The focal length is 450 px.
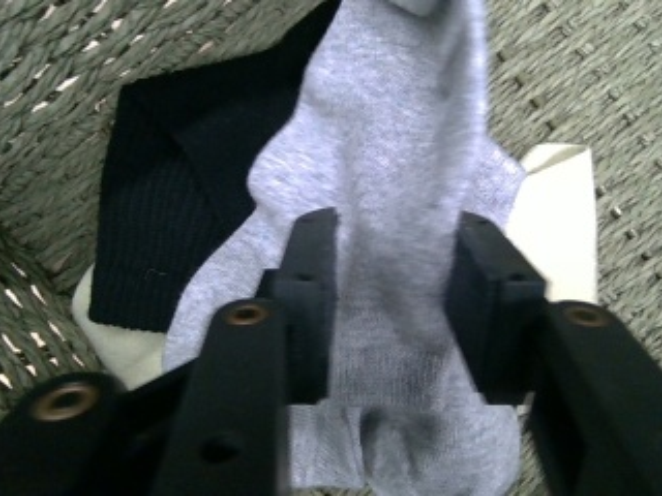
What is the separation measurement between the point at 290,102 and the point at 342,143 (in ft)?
0.109

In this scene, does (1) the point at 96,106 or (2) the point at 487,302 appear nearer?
(2) the point at 487,302

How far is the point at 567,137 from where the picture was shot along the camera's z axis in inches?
6.37

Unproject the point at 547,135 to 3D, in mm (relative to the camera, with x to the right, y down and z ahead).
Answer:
(81, -42, 162)

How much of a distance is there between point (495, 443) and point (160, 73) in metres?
0.158

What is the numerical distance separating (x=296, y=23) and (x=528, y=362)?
14.0 cm

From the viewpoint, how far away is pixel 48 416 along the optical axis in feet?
0.191

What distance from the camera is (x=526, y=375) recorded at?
0.080m

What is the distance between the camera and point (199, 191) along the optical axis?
0.140 m

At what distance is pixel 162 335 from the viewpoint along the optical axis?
0.506 feet

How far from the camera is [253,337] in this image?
70 mm

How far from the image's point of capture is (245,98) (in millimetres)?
141

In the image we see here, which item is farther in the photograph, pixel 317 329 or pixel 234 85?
pixel 234 85

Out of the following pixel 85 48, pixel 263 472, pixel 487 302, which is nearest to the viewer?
pixel 263 472

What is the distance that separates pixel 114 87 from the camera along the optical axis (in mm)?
159

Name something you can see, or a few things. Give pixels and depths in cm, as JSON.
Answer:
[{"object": "grey sock", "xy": [408, 187], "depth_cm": 10.6}]

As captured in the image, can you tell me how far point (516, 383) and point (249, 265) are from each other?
0.073m

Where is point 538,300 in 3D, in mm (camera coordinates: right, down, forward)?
(36, 9, 76)
